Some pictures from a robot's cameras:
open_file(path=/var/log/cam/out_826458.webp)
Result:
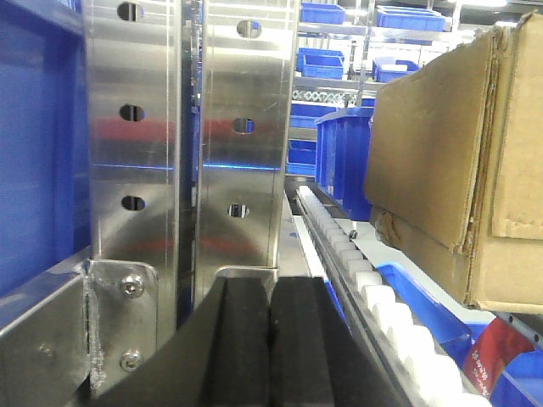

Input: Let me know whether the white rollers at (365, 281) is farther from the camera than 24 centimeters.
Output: Yep.
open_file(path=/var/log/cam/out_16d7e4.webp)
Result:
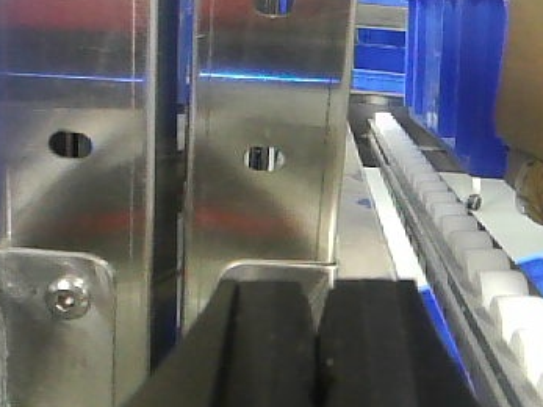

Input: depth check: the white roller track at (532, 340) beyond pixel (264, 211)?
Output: Yep.
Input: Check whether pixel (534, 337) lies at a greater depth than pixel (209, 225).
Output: Yep.
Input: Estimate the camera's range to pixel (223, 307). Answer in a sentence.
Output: I'd say 11 centimeters.
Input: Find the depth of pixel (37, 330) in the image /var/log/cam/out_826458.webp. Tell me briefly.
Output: Looks like 21 centimeters.
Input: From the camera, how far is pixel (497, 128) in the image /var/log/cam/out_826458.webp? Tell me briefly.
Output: 28 centimeters, roughly.
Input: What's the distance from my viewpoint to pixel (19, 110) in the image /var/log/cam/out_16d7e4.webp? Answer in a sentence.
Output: I'd estimate 24 centimeters.
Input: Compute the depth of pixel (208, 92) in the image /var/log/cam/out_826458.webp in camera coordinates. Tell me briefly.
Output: Depth: 22 centimeters.
